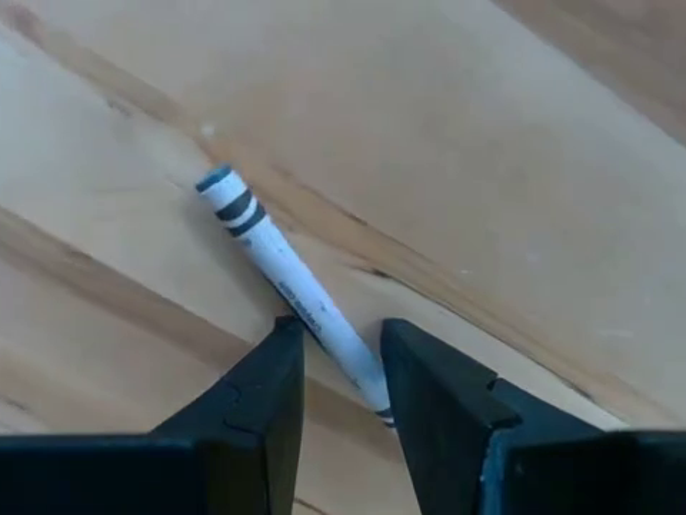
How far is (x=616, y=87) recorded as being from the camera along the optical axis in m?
0.083

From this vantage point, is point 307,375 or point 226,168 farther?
point 307,375

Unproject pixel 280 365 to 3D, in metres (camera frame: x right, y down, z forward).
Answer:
(-0.011, 0.018, 0.078)

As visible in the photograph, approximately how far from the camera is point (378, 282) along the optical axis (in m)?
0.104

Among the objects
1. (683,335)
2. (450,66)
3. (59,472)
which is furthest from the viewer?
(683,335)

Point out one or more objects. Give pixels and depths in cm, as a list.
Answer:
- pale crayon [272,249]: 9.8 cm

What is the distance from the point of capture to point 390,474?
0.439 feet

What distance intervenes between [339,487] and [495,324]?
7.1 cm

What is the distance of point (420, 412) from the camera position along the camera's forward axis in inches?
3.27

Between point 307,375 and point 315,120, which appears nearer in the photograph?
point 315,120

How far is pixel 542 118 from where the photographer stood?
8.5 cm

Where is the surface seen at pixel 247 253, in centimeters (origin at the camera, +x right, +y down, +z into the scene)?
(-2.1, -0.1, 10.0)

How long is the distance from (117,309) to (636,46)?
119 mm

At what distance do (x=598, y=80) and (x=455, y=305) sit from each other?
0.166 ft

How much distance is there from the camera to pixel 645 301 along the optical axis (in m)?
0.102

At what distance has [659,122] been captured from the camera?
8.5 cm

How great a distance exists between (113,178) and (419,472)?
0.085 m

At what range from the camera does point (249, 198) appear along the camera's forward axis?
9.4 cm
